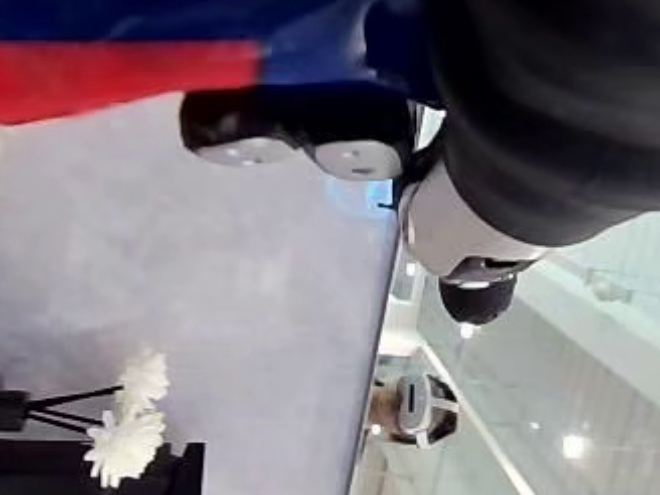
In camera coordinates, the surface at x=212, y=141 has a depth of 106 mm.
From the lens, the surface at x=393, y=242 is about 514 mm away.
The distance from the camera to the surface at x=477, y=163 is 78 mm.
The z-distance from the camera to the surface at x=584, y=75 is 57 mm.
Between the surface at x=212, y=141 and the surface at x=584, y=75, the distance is 66 mm.
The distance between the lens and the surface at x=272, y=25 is 70 mm.
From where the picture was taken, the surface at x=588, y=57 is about 55 mm away.
